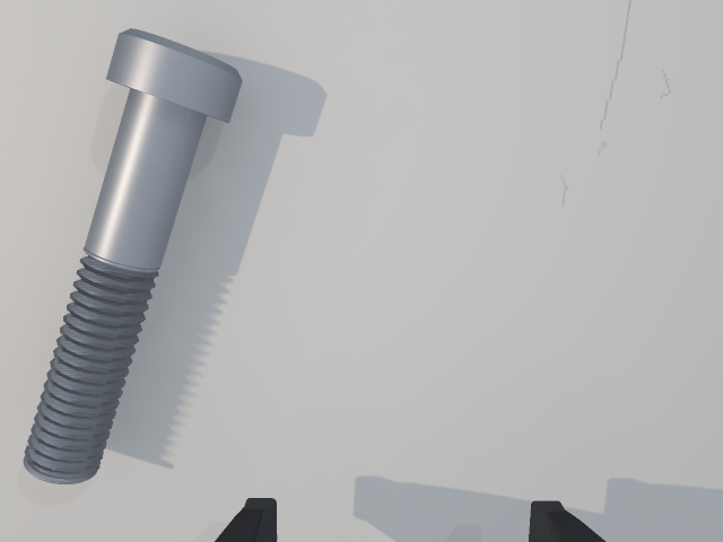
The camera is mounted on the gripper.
Along the gripper's forward direction, how far do the fingertips have left to pixel 145,108?
0.6cm
Move the end effector until it points at the bolt located at 124,245 — how far in each direction, sideways and vertical?
left 5.5cm; up 5.7cm
Tell me the gap between the fingertips and pixel 10,79.
12.7cm
Relative to the hand, does pixel 145,108 fall on the left or right?
left
